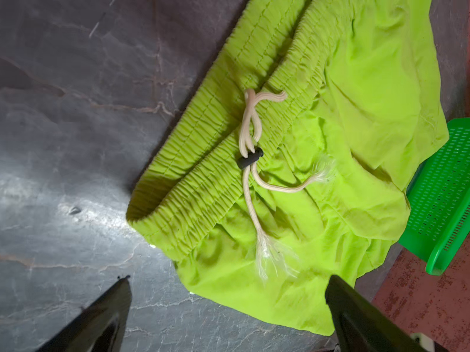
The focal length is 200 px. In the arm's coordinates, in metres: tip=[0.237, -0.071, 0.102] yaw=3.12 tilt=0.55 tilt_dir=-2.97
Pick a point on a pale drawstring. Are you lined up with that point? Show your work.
Pale drawstring: pixel (271, 250)
Going straight down, the gripper lands at: (180, 217)
Gap right in the picture ~ 0.086 m
Gap up in the picture ~ -0.057 m
Picture right, in the arm's axes = (cos(yaw), sin(yaw)) = (cos(3.12), sin(3.12)) = (-1.000, 0.022)
Picture up, in the arm's axes = (-sin(yaw), cos(yaw)) = (-0.022, -1.000)
Move = gap right * picture right + gap up * picture up = 0.086 * (-1.000, 0.022) + (-0.057) * (-0.022, -1.000) = (-0.085, 0.059) m
New position = tip + move = (0.237, -0.071) + (-0.085, 0.059) = (0.152, -0.012) m
Distance to move = sqrt((-0.085)**2 + 0.059**2) = 0.103 m
Lined up (within 0.02 m)? 0.103 >= 0.02, so no
